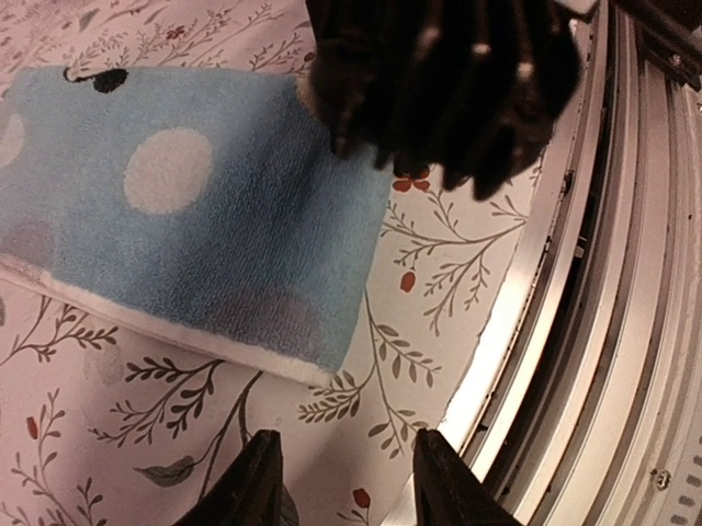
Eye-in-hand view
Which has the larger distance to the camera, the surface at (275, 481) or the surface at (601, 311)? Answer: The surface at (601, 311), it's more distant.
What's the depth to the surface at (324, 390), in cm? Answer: Close to 13.4 cm.
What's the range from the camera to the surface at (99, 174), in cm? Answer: 15.4 cm.
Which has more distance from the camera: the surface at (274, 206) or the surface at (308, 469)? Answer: My answer is the surface at (274, 206).
